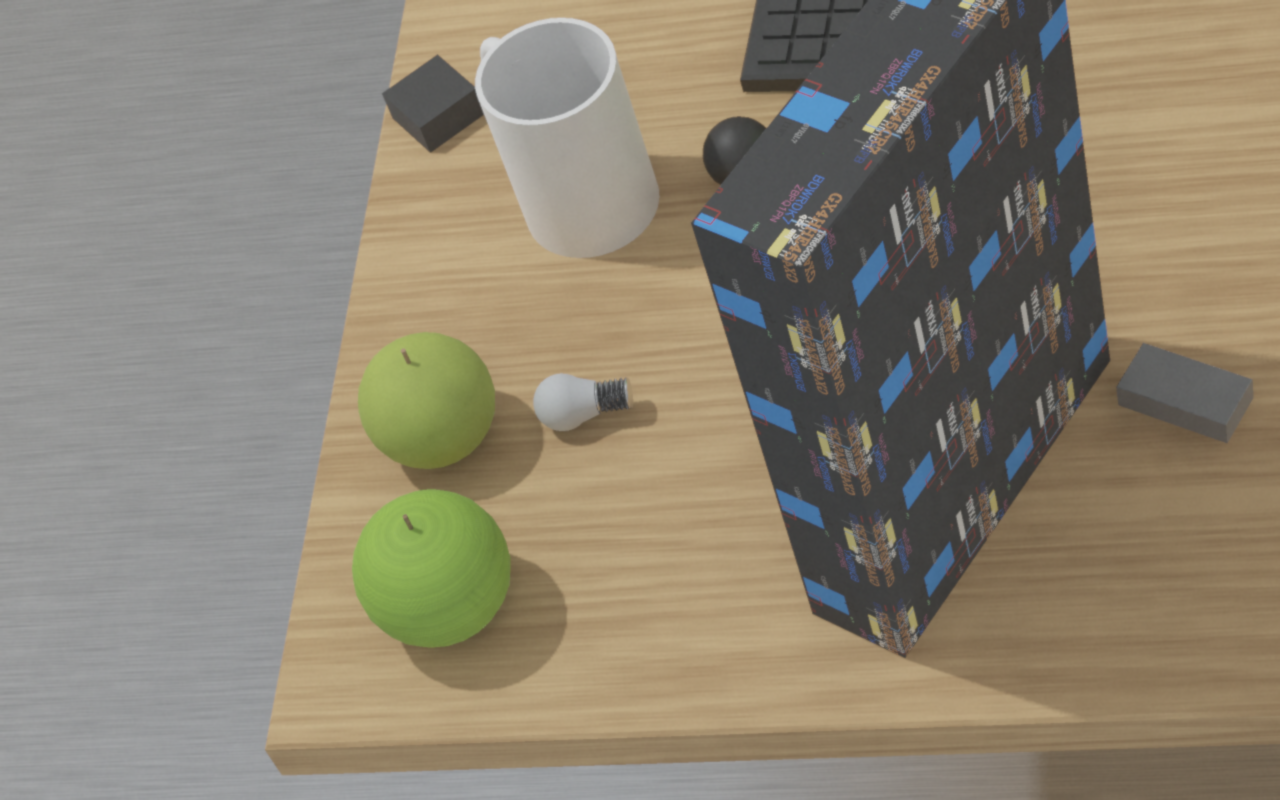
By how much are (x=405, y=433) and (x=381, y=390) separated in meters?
0.03

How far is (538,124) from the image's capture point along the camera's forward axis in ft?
4.37

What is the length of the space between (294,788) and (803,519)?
42.47 inches

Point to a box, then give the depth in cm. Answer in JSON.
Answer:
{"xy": [911, 295], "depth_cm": 108.5}

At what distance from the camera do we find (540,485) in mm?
1331

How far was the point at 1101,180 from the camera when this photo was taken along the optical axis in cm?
137.0

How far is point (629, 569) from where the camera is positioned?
1.29m

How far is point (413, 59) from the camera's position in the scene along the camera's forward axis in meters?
1.54

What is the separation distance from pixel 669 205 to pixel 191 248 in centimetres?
121.3

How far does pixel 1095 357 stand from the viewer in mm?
1281

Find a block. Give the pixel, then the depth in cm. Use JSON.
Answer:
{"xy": [433, 103], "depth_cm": 148.1}

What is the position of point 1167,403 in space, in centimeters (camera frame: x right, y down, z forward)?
(25.3, 0.2, 125.8)

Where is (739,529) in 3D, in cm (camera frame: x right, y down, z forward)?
(4.9, 6.4, 128.8)

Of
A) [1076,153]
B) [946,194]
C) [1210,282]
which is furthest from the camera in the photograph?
[1210,282]

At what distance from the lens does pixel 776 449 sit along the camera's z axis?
3.718 feet

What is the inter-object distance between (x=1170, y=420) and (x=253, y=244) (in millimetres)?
1424

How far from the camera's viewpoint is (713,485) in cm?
130.7

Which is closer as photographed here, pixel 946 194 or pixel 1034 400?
pixel 946 194

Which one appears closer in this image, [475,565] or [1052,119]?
[1052,119]
